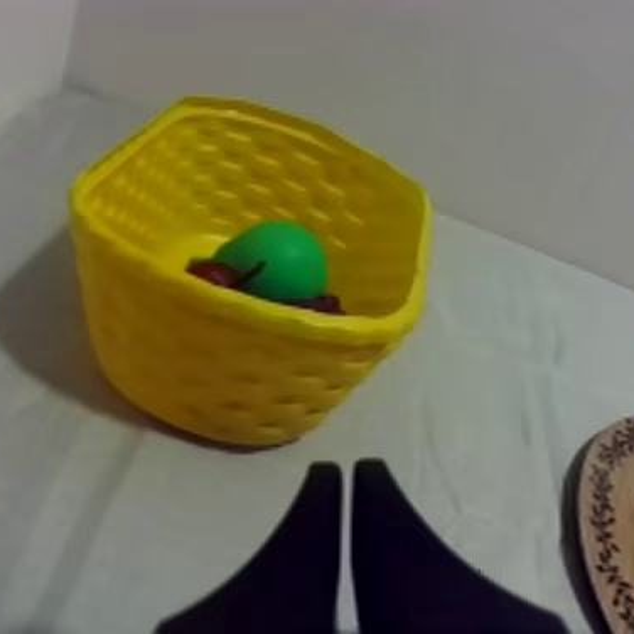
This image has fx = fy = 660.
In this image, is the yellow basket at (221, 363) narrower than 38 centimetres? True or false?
true
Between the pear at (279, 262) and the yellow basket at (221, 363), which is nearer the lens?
the yellow basket
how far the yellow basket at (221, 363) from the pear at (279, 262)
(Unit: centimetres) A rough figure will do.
12 centimetres
